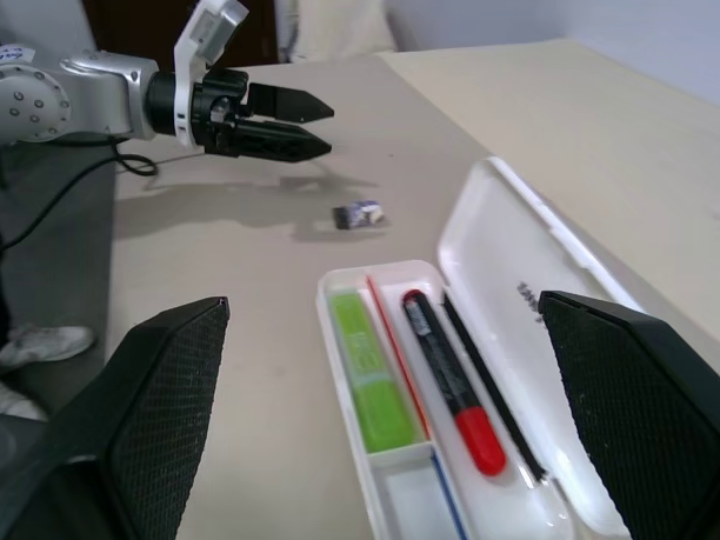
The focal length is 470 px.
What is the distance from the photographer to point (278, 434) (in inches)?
9.86

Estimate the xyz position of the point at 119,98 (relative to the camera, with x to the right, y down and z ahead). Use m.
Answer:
(-0.181, -0.130, 0.344)

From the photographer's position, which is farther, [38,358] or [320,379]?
[38,358]

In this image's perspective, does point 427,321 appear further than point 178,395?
Yes

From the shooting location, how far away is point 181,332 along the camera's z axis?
7.4 centimetres

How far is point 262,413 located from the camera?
10.23 inches

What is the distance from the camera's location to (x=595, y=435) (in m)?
0.081

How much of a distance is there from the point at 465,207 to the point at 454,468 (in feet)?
0.536

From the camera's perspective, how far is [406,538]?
8.26 inches

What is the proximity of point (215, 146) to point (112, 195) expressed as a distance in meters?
0.134

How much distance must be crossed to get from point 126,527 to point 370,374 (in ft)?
0.713

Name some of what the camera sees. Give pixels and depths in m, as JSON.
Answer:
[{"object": "red marker", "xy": [448, 381], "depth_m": 0.261}, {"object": "green marker", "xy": [370, 386], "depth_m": 0.261}]

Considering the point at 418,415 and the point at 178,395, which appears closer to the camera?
the point at 178,395

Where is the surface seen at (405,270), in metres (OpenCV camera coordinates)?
(0.033, 0.000, 0.340)

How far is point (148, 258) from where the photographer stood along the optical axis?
1.173 feet

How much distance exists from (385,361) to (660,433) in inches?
8.82

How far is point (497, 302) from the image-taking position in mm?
283

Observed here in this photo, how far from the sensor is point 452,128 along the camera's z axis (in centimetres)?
55.4
